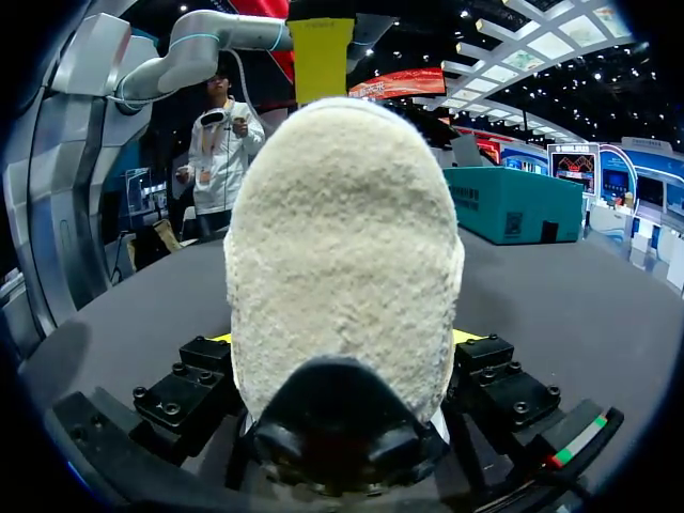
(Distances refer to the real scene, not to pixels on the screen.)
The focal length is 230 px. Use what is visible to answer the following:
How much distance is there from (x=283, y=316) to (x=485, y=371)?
0.068 meters

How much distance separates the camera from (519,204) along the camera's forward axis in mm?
317

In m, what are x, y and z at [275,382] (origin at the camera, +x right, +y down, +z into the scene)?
(-0.019, 0.036, 0.050)

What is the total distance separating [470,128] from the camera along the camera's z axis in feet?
15.914

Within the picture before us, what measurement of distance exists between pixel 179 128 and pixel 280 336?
3.863m

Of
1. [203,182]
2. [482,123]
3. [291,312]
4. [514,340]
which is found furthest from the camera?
[482,123]

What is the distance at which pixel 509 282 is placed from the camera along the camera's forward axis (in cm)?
21.3

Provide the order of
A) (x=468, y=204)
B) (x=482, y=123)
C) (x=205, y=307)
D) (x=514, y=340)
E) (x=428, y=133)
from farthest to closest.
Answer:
(x=482, y=123)
(x=428, y=133)
(x=468, y=204)
(x=205, y=307)
(x=514, y=340)

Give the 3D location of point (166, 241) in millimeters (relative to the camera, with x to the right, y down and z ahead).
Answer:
(-1523, -42, 1466)

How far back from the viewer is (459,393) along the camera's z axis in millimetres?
64

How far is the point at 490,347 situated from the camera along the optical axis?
0.066 meters

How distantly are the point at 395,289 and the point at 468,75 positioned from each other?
6.248 metres

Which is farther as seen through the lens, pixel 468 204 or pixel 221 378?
pixel 468 204

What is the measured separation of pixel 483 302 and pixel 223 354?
0.211 m

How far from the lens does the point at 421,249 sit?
0.054m

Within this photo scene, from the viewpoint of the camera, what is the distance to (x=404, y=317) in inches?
2.04

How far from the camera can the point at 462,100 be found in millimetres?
4623

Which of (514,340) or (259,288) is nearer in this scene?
(259,288)

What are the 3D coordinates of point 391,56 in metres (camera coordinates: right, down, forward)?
(1.015, -4.302, 3.723)

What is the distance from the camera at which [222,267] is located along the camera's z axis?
0.288m

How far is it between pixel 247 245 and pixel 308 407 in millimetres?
44

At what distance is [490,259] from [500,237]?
0.091 metres

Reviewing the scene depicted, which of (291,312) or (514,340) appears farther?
(514,340)
